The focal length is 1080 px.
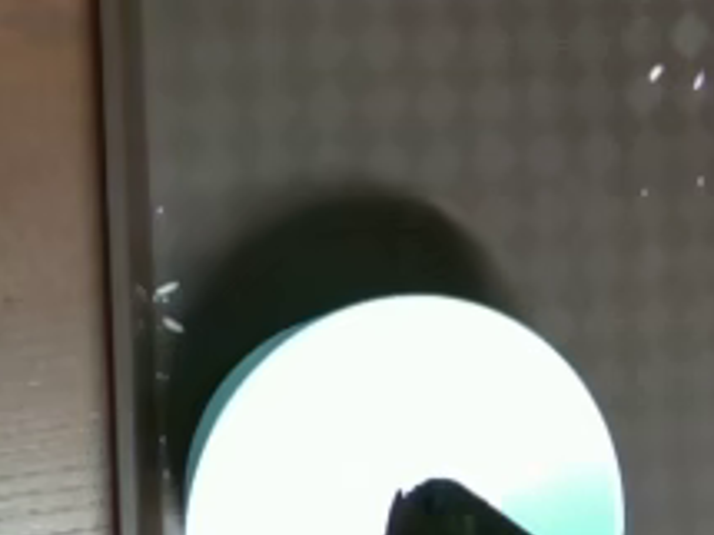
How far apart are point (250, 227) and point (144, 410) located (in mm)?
61

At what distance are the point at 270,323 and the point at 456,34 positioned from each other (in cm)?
10.5

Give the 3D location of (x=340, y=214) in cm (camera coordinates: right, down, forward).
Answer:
(-0.6, -1.6, 33.1)

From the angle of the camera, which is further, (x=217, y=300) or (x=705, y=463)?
(x=705, y=463)

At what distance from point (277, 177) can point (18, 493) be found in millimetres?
118

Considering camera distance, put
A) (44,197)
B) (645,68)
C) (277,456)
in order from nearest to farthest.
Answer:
(44,197) → (277,456) → (645,68)

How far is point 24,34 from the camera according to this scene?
0.291 m

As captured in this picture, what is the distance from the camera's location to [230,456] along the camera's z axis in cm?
31.1

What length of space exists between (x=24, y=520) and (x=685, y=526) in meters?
0.211

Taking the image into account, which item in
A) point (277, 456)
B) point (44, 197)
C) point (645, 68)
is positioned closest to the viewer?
point (44, 197)

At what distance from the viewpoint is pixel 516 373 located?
1.083ft

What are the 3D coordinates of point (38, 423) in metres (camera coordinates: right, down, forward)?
(-0.090, 0.045, 0.302)

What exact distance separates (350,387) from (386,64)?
0.316 ft

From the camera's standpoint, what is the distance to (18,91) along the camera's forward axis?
0.957 ft

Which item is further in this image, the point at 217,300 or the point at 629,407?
the point at 629,407

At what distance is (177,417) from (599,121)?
16.2 cm

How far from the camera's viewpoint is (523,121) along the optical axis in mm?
353

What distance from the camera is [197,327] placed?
0.315 metres

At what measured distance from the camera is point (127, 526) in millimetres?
311

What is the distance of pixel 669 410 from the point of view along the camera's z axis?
15.00 inches

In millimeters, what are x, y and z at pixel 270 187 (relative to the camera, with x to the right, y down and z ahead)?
(-26, -23, 321)

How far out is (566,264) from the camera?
363mm

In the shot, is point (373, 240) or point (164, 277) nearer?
point (164, 277)
